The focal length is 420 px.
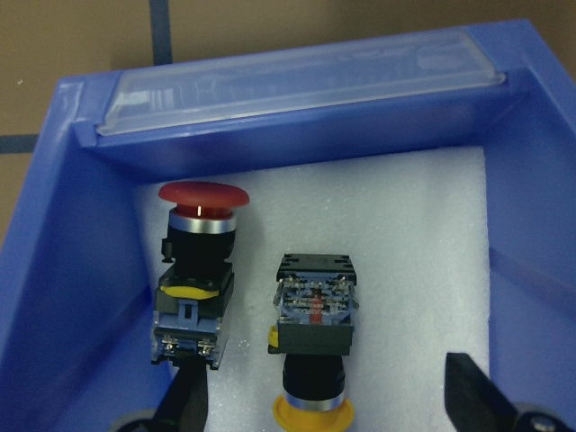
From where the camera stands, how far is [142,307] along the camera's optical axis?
8.00 inches

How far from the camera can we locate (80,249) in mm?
157

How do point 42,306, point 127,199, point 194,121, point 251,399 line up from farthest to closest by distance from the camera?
point 251,399 > point 127,199 > point 194,121 > point 42,306

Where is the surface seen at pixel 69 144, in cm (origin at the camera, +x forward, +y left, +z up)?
(15.9, 8.4, 2.8)

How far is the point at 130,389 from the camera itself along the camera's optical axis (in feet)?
0.600

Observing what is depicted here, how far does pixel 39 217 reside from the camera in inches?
5.49

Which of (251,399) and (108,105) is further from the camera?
(251,399)

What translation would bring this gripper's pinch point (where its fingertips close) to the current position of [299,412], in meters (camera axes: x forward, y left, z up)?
(0.031, 0.008, -0.032)

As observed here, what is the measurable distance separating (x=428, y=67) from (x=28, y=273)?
161 mm

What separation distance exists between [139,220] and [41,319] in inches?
3.28

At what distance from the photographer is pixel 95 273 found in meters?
0.166

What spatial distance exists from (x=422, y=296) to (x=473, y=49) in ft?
0.389

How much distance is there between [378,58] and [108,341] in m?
0.159

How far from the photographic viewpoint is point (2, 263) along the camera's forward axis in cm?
13.0

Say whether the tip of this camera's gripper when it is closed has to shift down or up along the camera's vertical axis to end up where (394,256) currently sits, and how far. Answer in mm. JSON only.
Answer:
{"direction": "up", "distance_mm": 38}

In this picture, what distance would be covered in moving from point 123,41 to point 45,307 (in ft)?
0.479

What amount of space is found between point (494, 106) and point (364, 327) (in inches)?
4.78

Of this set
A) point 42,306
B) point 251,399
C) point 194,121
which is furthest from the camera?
point 251,399

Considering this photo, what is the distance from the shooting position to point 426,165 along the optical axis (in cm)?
20.7

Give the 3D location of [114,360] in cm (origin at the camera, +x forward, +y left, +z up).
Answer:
(17.2, 7.3, -5.9)

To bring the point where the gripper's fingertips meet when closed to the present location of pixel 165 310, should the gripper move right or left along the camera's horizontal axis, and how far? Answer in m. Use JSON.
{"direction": "left", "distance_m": 0.066}

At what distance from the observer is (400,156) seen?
8.18 inches

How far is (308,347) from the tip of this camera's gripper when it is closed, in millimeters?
25

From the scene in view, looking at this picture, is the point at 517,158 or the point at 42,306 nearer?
the point at 42,306

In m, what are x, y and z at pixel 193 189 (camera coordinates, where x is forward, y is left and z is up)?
(0.176, 0.041, 0.012)

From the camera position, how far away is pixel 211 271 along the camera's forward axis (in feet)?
0.593

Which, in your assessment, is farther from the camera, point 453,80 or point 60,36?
point 60,36
